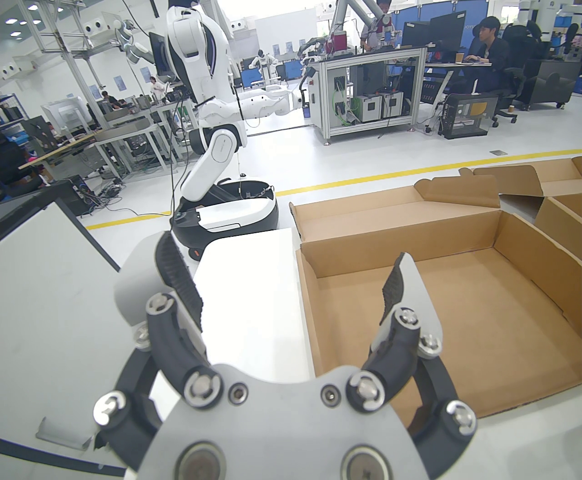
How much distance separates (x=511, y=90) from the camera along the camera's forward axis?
2231 millimetres

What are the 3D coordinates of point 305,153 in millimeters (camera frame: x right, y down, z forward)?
(281, -1134, 2759)

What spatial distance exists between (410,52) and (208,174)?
2.734m

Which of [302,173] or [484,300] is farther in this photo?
[302,173]

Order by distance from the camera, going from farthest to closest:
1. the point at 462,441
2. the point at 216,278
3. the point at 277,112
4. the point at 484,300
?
the point at 277,112 > the point at 216,278 > the point at 484,300 > the point at 462,441

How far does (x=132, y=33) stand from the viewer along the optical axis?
2.516m

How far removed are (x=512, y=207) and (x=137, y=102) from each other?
454.5cm

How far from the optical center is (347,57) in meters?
2.326

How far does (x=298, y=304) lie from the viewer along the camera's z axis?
0.327 meters

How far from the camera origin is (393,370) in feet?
0.212

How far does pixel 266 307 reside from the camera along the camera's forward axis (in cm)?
32.9

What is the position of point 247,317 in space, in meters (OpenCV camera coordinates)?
(-0.054, 0.111, 0.322)

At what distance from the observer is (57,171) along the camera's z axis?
8.532 ft

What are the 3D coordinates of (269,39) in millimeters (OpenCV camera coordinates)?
(-276, -3993, 4074)

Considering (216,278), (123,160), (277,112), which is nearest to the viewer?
(216,278)

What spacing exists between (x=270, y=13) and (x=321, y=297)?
575.0cm

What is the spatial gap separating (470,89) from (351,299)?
337.4 cm

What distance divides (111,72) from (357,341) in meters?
5.938

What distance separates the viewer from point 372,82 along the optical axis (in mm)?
2796

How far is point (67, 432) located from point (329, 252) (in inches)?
21.18

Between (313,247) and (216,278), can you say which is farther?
(216,278)

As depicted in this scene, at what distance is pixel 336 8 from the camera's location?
2.378 meters

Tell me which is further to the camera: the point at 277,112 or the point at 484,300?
the point at 277,112
